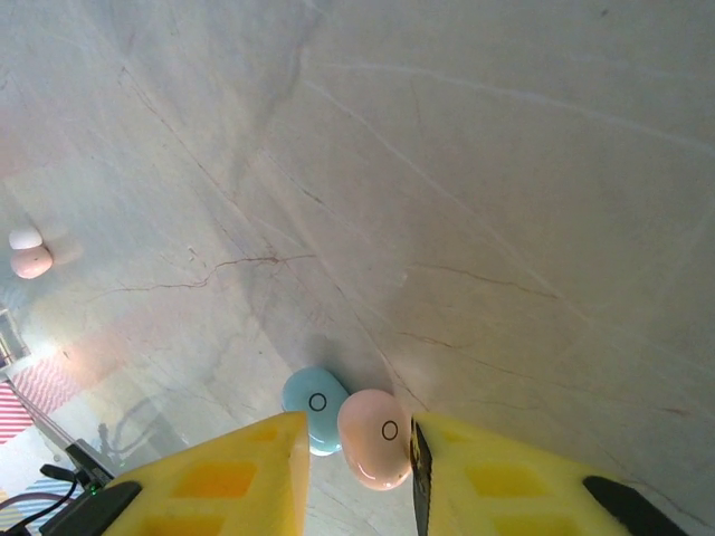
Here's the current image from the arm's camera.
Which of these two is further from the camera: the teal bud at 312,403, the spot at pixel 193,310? The spot at pixel 193,310.
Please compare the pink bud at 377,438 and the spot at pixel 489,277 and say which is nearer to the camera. The spot at pixel 489,277.
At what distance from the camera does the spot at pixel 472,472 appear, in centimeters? 6.8 cm.
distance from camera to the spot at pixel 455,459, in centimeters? 6.9 cm.
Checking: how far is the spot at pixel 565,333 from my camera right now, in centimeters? 6.8 cm.
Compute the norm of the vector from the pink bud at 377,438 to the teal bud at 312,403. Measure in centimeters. 2.0 cm.
